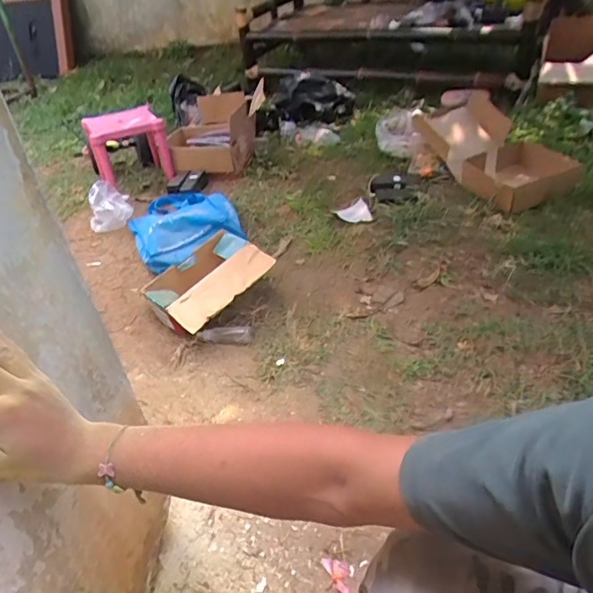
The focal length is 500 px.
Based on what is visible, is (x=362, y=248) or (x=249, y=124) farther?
(x=249, y=124)

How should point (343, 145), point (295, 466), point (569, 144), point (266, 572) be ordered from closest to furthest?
point (295, 466), point (266, 572), point (569, 144), point (343, 145)

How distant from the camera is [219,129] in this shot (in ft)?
5.704

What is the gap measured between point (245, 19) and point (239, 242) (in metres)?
1.628

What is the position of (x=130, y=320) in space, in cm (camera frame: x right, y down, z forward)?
(-43.5, 6.3, 130.4)

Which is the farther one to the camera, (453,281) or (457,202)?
(457,202)

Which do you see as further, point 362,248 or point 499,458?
point 362,248

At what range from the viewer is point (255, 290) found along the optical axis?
4.259ft

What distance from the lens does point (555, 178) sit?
53.16 inches

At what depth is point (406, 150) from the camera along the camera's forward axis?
5.614ft

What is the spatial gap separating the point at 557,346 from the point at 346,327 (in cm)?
44.8

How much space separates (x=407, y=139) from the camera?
1.670m

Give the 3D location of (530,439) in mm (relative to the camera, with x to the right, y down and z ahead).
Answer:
(127, 77, 269)

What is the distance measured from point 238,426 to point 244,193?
4.264 ft

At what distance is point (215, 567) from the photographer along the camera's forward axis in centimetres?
79.9

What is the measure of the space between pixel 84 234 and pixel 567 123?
1.595 m

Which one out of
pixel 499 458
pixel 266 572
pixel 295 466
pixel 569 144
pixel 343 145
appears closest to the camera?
pixel 499 458

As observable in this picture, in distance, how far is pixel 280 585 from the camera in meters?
0.761

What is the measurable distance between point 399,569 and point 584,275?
100.8 centimetres

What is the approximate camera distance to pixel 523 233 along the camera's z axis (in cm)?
126.3

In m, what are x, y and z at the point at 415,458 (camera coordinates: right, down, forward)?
(0.079, 0.108, 0.332)

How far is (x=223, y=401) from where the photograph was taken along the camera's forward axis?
3.454 ft

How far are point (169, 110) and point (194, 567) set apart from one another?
1.954 meters
